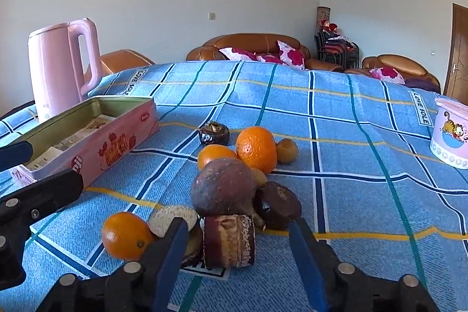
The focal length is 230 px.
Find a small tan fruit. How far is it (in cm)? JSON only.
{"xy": [287, 150], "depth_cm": 23.2}
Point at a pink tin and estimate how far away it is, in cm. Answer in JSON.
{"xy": [113, 124], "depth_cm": 23.5}
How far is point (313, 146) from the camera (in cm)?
27.3
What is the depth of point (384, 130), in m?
0.31
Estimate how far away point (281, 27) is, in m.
3.22
